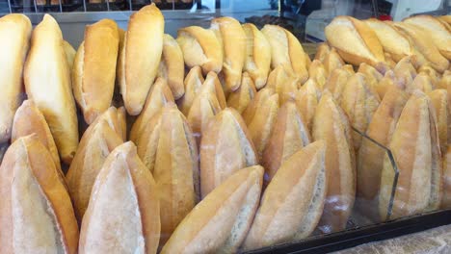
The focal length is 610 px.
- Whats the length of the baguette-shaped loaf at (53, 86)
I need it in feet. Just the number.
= 1.0
